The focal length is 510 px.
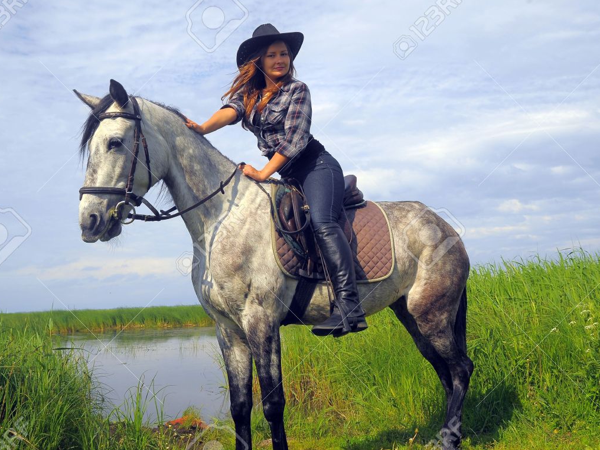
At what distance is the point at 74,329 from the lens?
831 inches

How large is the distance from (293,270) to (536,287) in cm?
479

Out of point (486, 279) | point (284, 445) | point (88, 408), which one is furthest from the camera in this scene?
point (486, 279)

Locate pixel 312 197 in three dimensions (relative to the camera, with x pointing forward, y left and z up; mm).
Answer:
(4265, -107, 230)

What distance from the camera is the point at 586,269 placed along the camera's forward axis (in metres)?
7.46

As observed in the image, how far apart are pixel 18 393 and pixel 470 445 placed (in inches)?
168

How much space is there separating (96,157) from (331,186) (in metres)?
1.83

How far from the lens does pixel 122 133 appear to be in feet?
12.3

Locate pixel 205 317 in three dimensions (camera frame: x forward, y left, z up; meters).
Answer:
(23.88, 4.34, -4.24)

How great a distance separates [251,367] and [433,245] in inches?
79.4

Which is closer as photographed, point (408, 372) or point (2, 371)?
point (2, 371)

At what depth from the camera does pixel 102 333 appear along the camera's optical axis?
19888 mm

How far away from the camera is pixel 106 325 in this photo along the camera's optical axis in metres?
21.9

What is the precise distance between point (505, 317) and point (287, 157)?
404 cm

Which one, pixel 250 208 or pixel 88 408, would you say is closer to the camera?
pixel 250 208

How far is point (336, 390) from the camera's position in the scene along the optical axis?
7.28 m

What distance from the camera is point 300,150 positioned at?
4232mm

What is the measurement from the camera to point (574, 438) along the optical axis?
196 inches

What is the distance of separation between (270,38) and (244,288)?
7.17 ft

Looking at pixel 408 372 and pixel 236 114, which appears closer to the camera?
pixel 236 114

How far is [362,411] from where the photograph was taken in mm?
6737

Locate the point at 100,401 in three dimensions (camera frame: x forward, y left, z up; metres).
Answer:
(5.38, 2.03, -1.80)

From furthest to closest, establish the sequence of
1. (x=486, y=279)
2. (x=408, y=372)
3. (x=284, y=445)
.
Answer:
(x=486, y=279)
(x=408, y=372)
(x=284, y=445)
